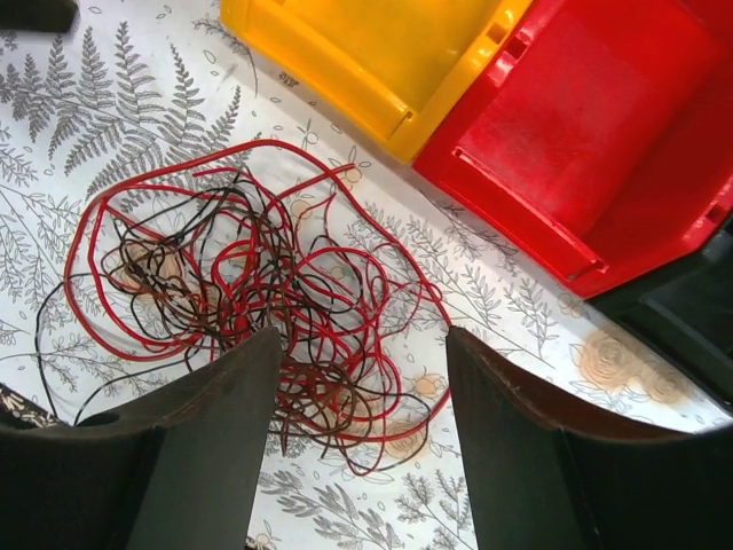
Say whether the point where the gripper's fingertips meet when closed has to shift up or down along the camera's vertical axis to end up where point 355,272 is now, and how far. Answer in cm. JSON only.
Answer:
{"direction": "up", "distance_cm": 2.4}

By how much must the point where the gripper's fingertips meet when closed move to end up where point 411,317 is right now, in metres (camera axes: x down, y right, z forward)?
(0.003, 0.028, 0.117)

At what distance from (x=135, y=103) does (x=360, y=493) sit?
274mm

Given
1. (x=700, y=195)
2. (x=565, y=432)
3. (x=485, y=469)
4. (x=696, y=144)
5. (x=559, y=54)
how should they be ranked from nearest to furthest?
(x=565, y=432), (x=485, y=469), (x=700, y=195), (x=696, y=144), (x=559, y=54)

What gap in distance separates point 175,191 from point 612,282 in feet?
0.804

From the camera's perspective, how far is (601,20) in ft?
0.824

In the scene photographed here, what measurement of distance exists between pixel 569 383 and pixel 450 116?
0.605ft

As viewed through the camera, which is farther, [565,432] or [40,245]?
[40,245]

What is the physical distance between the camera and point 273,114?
258 millimetres

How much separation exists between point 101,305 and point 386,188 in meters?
0.187

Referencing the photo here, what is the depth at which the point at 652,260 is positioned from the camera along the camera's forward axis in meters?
0.208

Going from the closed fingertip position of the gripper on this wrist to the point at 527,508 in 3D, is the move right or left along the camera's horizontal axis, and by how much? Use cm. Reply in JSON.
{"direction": "right", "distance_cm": 2.9}

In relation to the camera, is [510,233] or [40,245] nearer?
[510,233]

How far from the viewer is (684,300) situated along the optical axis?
0.273 metres

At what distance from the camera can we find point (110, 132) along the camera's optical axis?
258mm

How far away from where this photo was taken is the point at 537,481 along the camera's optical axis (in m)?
0.072

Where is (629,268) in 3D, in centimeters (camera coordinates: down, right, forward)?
(-0.6, 12.8, 21.7)

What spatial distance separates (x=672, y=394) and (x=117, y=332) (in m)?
0.352

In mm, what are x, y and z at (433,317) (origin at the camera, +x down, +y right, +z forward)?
(23, 41, 276)

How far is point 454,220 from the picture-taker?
26.8cm

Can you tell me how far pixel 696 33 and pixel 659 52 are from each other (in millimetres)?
22

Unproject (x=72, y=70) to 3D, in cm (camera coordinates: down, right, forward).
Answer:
(-11.9, -16.7, 25.3)

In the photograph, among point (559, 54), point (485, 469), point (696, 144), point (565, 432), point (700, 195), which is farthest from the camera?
point (559, 54)

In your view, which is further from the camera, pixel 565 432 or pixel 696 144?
pixel 696 144

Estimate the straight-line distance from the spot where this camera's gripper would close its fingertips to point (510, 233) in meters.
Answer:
0.125

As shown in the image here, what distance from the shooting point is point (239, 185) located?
0.263m

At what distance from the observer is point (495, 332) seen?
0.278 m
